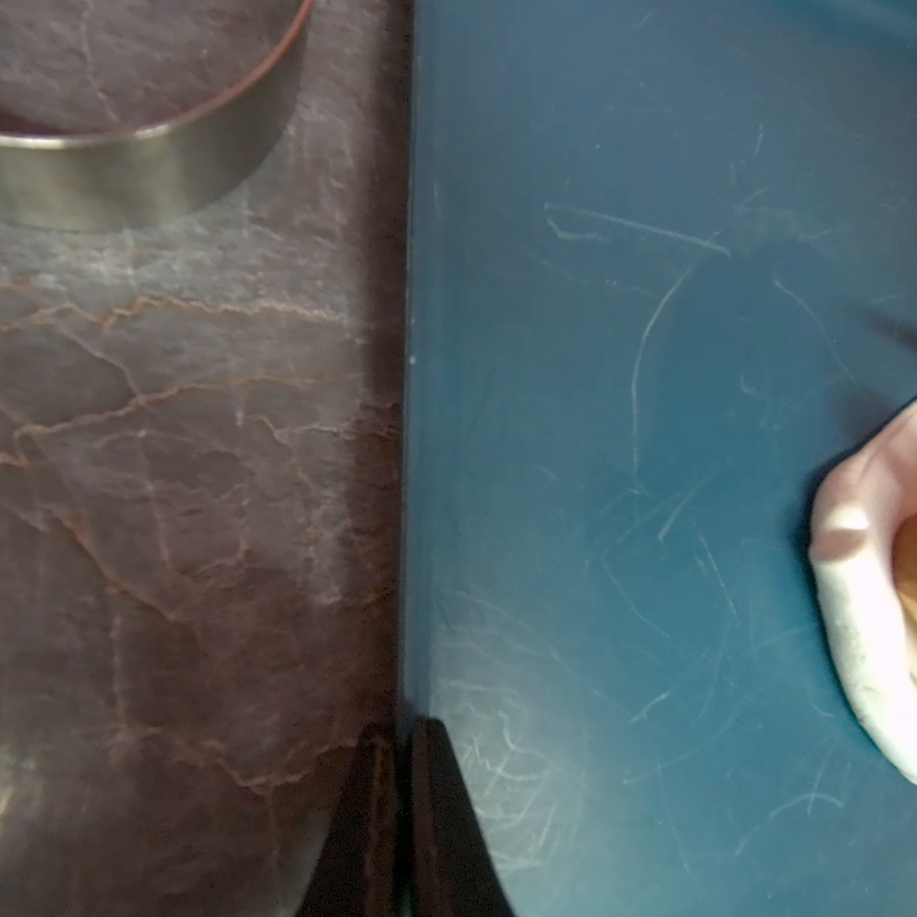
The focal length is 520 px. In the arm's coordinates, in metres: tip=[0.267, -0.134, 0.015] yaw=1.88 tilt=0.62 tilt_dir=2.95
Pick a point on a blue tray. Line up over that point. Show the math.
Blue tray: at (627, 396)
Where the gripper would land: (400, 740)
Gap right in the image ≈ 0.051 m
Gap up in the image ≈ 0.064 m
Image right, in the arm's axes = (cos(yaw), sin(yaw)) = (cos(1.88), sin(1.88)) = (-0.304, 0.953)
Image up, in the arm's axes = (-sin(yaw), cos(yaw)) = (-0.953, -0.304)
Move = gap right · image right + gap up · image up = 0.051 · (-0.304, 0.953) + 0.064 · (-0.953, -0.304) = (-0.076, 0.029) m
Target = tip + move = (0.267, -0.134) + (-0.076, 0.029) = (0.191, -0.105) m
Distance to move = √((-0.076)² + 0.029²) = 0.081 m
Lined up before moving (within 0.02 m)? 0.081 ≥ 0.02, so no
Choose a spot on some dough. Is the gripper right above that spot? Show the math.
Dough: at (867, 636)
Where the gripper would land: (400, 740)
Gap right in the image ≈ 0.110 m
Gap up in the image ≈ 0.012 m
Image right, in the arm's axes = (cos(yaw), sin(yaw)) = (cos(1.88), sin(1.88)) = (-0.304, 0.953)
Image up, in the arm's axes = (-sin(yaw), cos(yaw)) = (-0.953, -0.304)
Move = gap right · image right + gap up · image up = 0.110 · (-0.304, 0.953) + 0.012 · (-0.953, -0.304) = (-0.045, 0.101) m
Target = tip + move = (0.267, -0.134) + (-0.045, 0.101) = (0.222, -0.033) m
Distance to move = √((-0.045)² + 0.101²) = 0.111 m
Lined up (within 0.02 m)? 0.111 ≥ 0.02, so no
